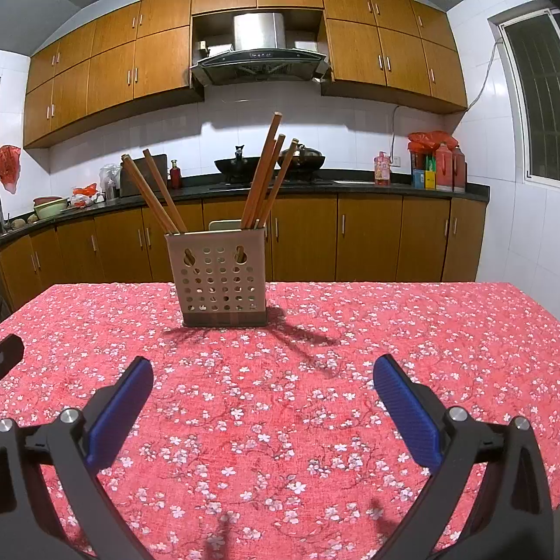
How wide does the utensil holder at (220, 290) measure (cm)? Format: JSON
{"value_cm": 12.8}
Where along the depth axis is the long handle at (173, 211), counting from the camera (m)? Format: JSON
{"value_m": 0.314}
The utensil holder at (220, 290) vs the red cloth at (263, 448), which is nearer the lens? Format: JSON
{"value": "red cloth"}
